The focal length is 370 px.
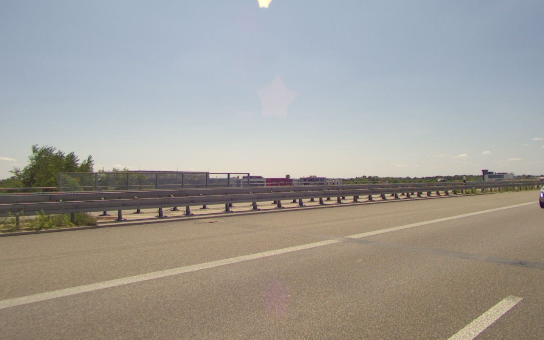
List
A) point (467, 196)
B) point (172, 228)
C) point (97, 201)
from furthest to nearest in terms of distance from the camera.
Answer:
point (467, 196)
point (97, 201)
point (172, 228)

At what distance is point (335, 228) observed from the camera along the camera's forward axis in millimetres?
9806

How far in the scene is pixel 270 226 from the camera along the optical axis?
10.2 m

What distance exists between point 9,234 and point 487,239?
10.9 meters

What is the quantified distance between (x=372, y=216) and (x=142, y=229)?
24.1ft

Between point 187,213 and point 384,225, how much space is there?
6.14 m

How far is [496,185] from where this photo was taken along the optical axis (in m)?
31.6

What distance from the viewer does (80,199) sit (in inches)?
390

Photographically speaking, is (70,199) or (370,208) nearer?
(70,199)

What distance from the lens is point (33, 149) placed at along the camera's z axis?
71141 mm

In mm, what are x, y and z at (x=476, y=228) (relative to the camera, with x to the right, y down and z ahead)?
(5210, 1446, 9918)

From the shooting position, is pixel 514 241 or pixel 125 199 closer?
pixel 514 241

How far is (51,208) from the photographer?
30.9 ft

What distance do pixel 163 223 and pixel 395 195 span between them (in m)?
15.7

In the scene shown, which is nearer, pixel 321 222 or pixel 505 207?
pixel 321 222

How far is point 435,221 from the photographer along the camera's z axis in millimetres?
11461

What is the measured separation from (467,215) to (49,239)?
12.5m

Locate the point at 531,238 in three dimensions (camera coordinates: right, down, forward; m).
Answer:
(5.71, 1.47, 8.64)

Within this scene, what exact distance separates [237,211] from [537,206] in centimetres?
1315

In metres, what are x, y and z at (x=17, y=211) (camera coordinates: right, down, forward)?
(-6.33, 0.99, 8.85)

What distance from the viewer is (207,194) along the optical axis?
49.7 feet

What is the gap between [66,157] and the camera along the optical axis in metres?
73.1

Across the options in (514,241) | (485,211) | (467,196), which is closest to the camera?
(514,241)
